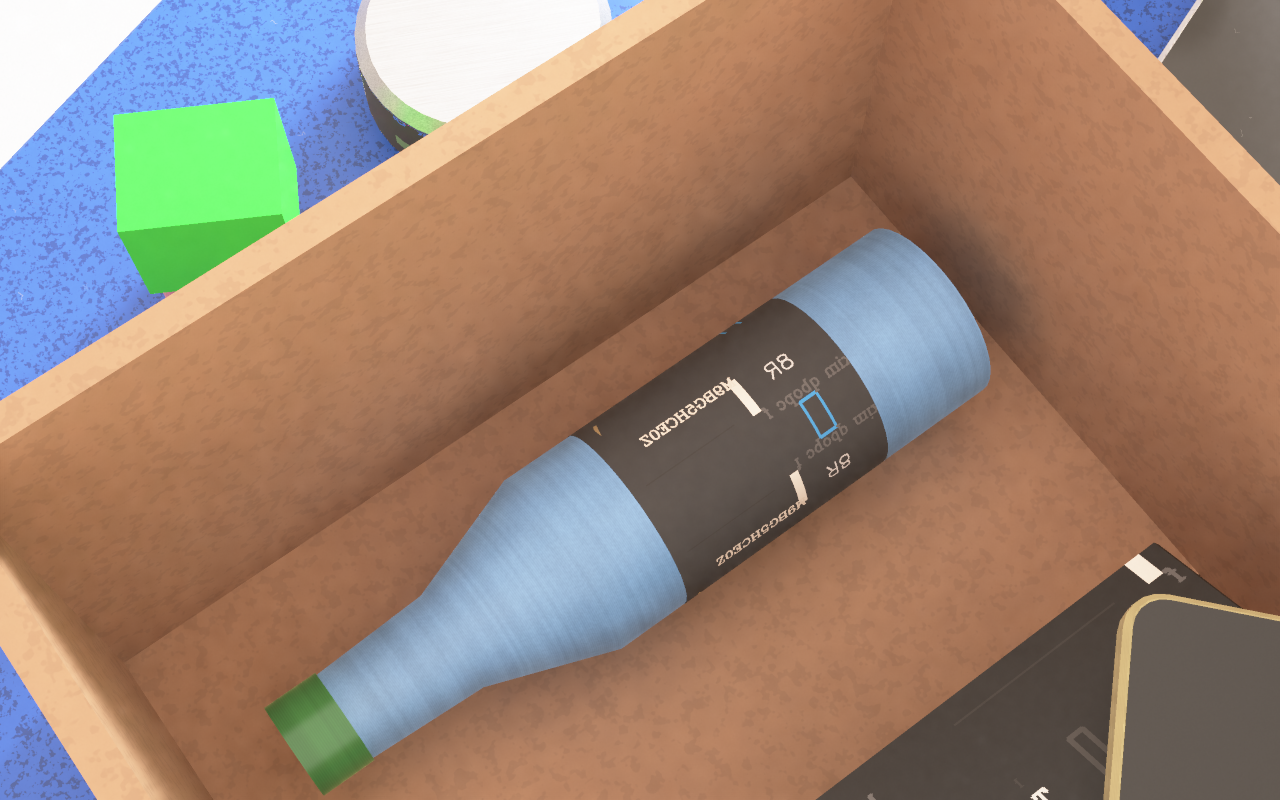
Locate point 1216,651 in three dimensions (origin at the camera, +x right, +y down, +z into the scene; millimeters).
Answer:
(138, 60, 461)

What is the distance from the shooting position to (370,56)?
62.5cm

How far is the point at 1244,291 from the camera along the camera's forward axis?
480 millimetres

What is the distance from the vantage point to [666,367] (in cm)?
61.9

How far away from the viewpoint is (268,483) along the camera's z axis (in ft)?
1.779

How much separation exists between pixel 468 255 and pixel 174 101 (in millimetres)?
201

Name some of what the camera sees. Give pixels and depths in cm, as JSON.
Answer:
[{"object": "block", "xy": [200, 186], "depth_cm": 55.5}]

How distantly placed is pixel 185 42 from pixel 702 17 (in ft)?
0.838

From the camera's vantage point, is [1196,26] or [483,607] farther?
[1196,26]

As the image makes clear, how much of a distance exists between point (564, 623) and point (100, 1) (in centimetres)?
129.5

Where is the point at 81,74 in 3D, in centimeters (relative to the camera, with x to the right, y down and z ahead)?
(-48.0, -28.0, 165.4)

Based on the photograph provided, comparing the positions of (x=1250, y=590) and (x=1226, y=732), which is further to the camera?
(x=1250, y=590)

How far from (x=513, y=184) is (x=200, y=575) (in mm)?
162

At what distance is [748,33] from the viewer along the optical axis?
506mm

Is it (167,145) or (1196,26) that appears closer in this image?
(167,145)

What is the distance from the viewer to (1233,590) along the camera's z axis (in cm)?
58.2

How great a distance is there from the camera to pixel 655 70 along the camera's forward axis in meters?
0.488

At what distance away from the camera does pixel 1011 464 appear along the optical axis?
608 millimetres
